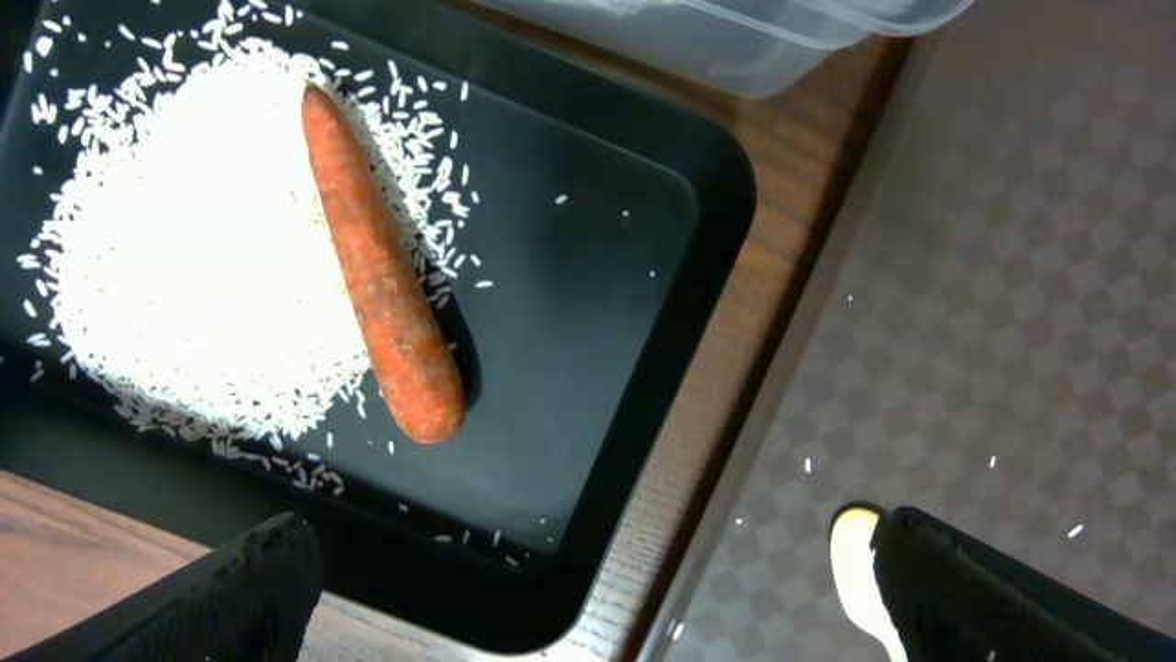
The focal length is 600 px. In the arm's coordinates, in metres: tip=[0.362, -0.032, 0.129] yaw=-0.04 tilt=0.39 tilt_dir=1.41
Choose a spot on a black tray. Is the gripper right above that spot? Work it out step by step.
Black tray: pixel (577, 337)
Spot straight below the gripper: (572, 397)
Error right in the picture ≈ 0.002 m
Error up in the picture ≈ 0.023 m
Picture right, in the arm's axes = (cos(yaw), sin(yaw)) = (cos(-0.04), sin(-0.04)) = (0.999, -0.040)
Picture up, in the arm's axes = (-sin(yaw), cos(yaw)) = (0.040, 0.999)
Move = error right × picture right + error up × picture up = 0.002 × (0.999, -0.040) + 0.023 × (0.040, 0.999) = (0.003, 0.023) m
New position = tip + move = (0.362, -0.032) + (0.003, 0.023) = (0.365, -0.009) m
Distance to move = √(0.003² + 0.023²) = 0.023 m
Lined up (within 0.02 m)? 0.023 ≥ 0.02, so no
